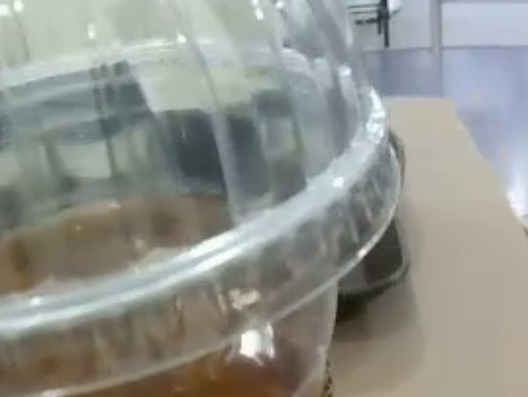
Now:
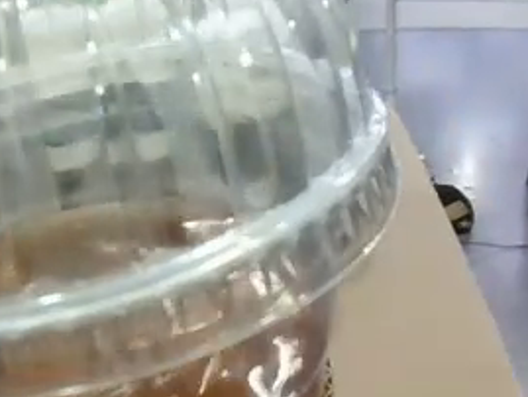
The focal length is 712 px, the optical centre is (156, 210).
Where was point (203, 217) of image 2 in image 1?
moved
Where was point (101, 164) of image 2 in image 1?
moved
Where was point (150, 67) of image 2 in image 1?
moved
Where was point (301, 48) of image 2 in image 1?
moved
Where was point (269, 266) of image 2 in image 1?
moved
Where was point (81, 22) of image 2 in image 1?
moved
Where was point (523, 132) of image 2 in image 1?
out of view
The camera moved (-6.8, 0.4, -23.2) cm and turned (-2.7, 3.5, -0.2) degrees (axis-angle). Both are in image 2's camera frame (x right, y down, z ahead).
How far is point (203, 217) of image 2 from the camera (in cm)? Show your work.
Same point in image 1: it moved, so can't triangulate
Depth ≈ 7.8 cm
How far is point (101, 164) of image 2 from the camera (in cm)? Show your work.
Same point in image 1: it moved, so can't triangulate
Depth ≈ 7.7 cm
